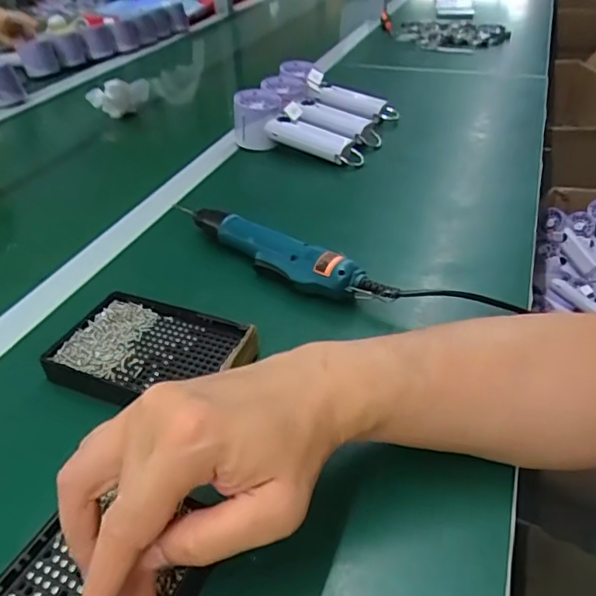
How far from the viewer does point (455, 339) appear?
0.32 m

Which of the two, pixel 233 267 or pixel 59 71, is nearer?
pixel 233 267

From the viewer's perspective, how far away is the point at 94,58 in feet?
3.75

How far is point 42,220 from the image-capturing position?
1.05m

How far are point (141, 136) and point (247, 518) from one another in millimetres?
853

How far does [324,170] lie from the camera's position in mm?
682

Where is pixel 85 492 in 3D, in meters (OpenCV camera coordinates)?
(-0.099, 0.091, 0.248)

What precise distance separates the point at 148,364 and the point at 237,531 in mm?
201

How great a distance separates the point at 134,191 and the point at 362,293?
69.5 cm

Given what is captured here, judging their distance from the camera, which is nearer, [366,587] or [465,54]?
[366,587]

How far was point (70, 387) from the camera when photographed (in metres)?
0.40

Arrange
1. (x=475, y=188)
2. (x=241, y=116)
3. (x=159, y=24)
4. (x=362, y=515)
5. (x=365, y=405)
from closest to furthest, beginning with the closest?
(x=365, y=405) → (x=362, y=515) → (x=475, y=188) → (x=241, y=116) → (x=159, y=24)

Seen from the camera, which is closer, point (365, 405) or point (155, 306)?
point (365, 405)

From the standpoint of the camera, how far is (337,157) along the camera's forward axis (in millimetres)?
679

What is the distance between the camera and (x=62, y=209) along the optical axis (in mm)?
1028

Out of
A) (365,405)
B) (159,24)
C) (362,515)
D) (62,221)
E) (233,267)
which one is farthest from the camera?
(159,24)

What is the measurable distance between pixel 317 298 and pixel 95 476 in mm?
260

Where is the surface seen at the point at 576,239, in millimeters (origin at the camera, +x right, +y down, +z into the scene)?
(627, -132, 1175)

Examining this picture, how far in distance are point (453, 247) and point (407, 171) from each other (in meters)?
0.17

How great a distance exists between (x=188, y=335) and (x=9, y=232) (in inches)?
31.49

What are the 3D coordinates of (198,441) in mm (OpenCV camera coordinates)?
(-41, 59, 217)

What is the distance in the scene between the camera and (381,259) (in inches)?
21.51

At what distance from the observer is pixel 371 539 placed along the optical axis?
30.2cm
